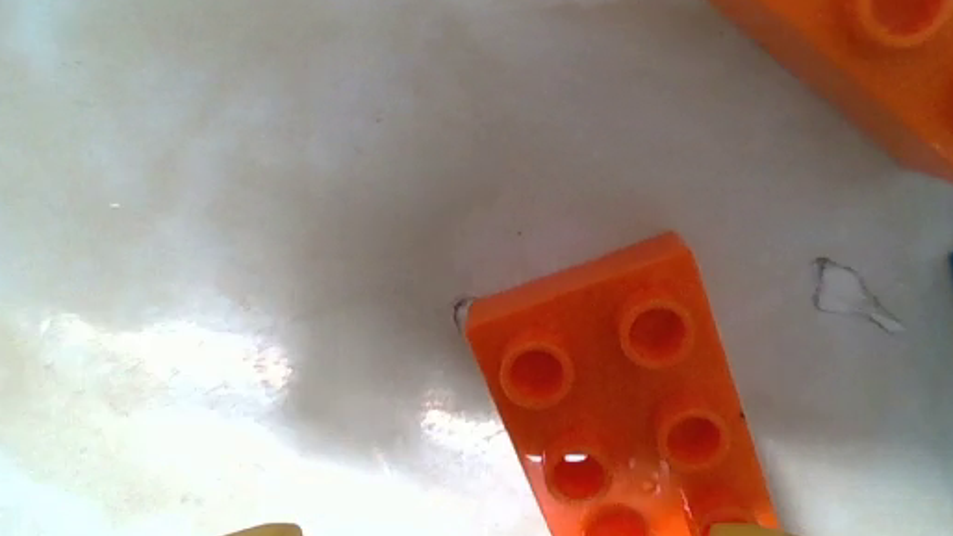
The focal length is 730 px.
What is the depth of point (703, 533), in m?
0.10
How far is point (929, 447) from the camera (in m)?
0.11
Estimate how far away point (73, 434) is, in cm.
11.4
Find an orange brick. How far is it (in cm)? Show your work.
Location: (599, 355)
Edges: (538, 498), (744, 426)
Size in the image = √((744 − 538)² + (498 − 426)²) = 218 px
Actual size ≈ 2.9 cm
Distance = focal length × actual size / size in the image = 730 × 2.9 / 218 = 9.7 cm
